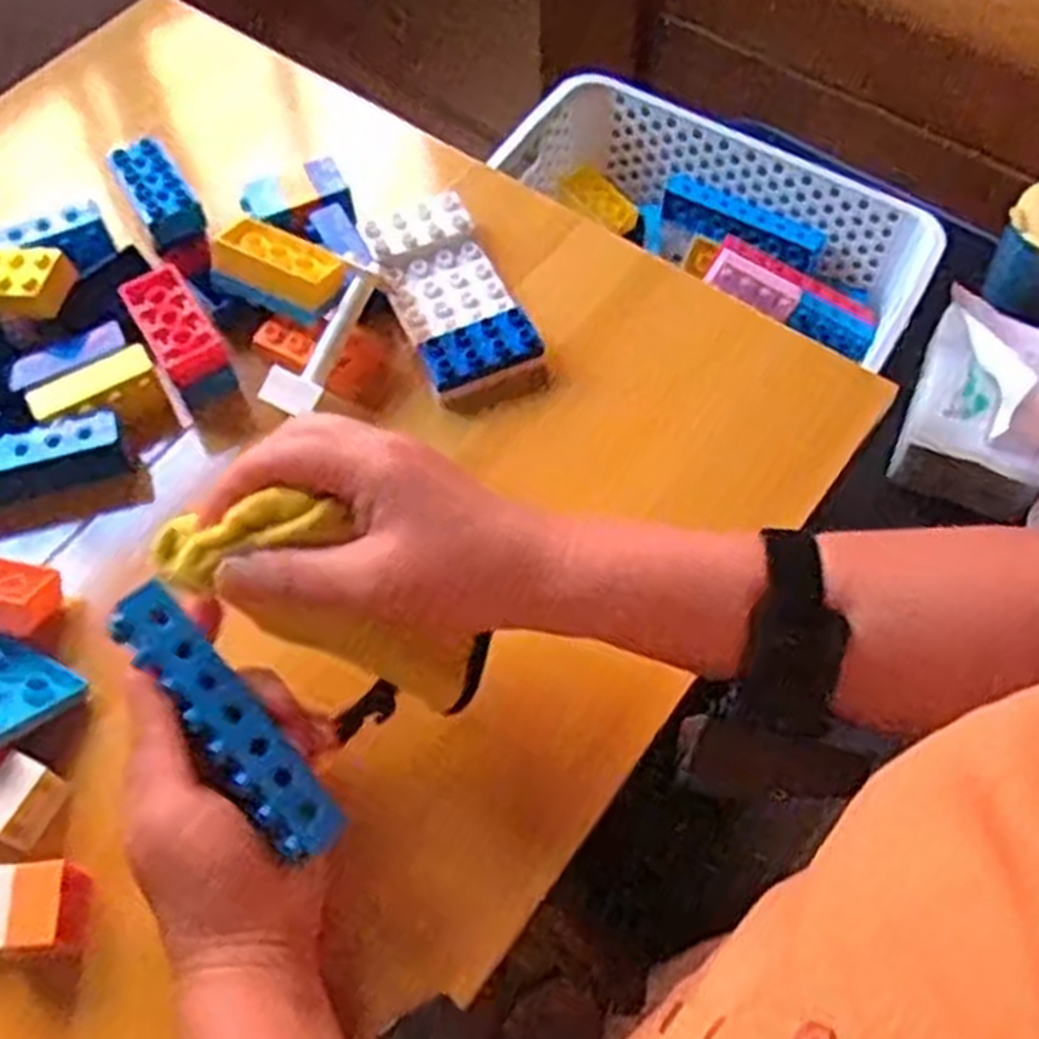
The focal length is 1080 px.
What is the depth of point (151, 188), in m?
0.598
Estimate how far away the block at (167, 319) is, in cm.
57.5
